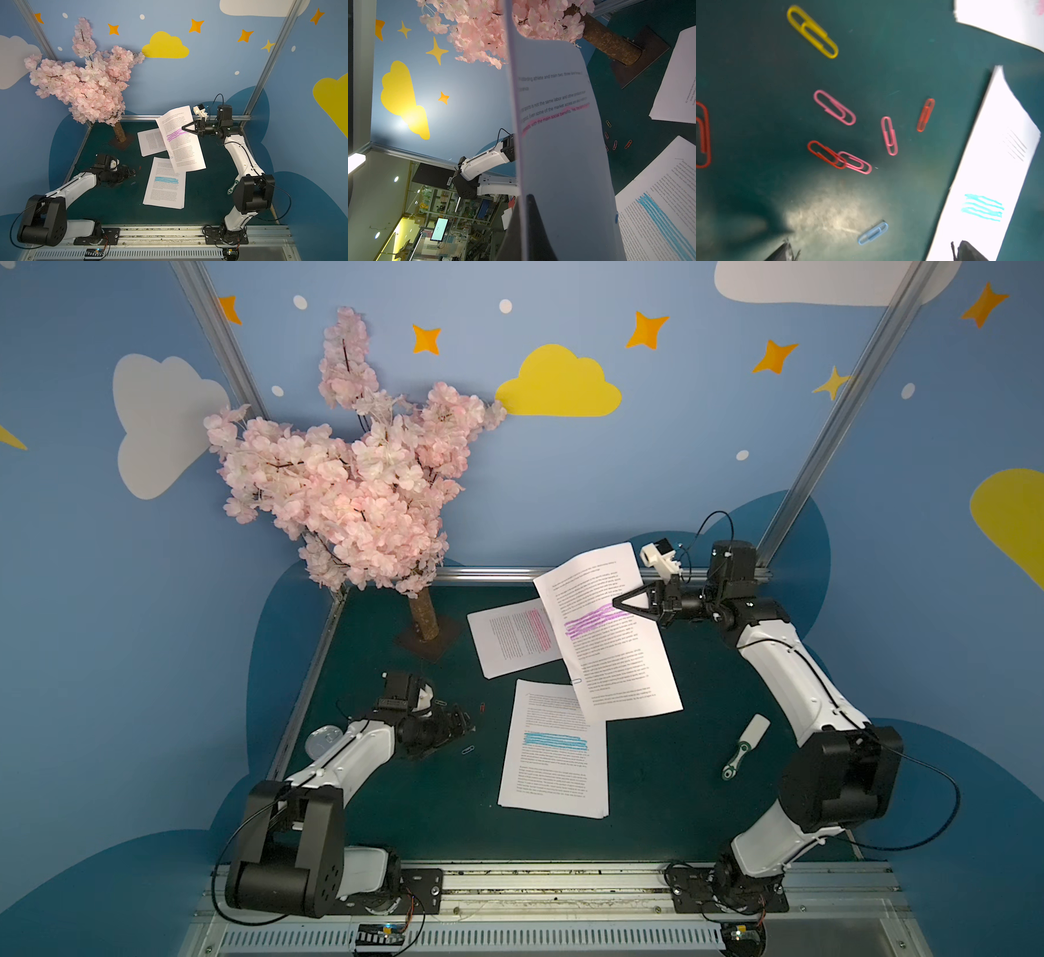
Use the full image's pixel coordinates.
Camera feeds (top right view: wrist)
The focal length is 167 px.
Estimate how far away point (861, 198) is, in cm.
13.0
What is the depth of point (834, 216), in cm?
12.1
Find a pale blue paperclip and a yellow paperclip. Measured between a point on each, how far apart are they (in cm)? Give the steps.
Pale blue paperclip: at (873, 233), depth ≈ 14.3 cm
Yellow paperclip: at (812, 31), depth ≈ 9.3 cm
Offset across the image ≈ 13.2 cm
Depth offset = 14.3 - 9.3 = 5.0 cm
Straight-line distance = √(offset across the image² + depth offset²) = √(13.2² + 5.0²) = 14.1 cm
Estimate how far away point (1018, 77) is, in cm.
21.9
